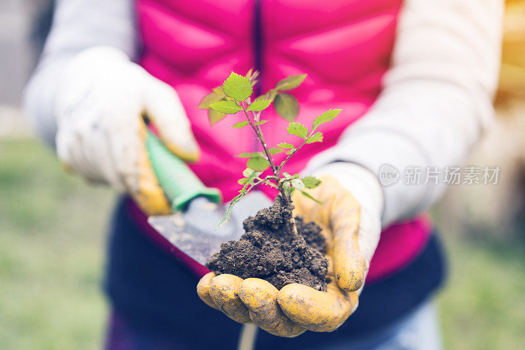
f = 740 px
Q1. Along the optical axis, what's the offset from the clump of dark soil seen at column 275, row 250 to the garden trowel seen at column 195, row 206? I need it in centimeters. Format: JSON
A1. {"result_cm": 8.9}

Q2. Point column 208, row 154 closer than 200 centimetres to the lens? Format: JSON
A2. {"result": true}

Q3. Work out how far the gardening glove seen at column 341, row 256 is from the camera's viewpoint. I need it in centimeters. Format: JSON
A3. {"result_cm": 49.7}

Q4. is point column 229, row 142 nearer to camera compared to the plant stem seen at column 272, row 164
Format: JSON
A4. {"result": false}

